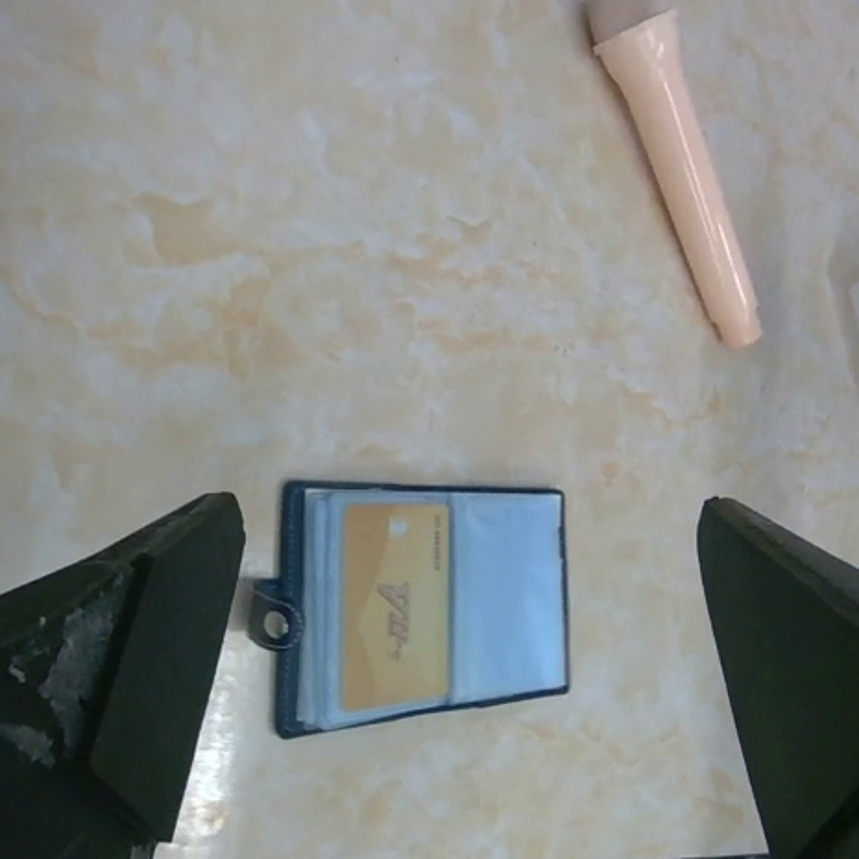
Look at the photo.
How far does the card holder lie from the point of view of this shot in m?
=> Approximately 0.349 metres.
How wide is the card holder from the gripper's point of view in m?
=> Approximately 0.099 metres.
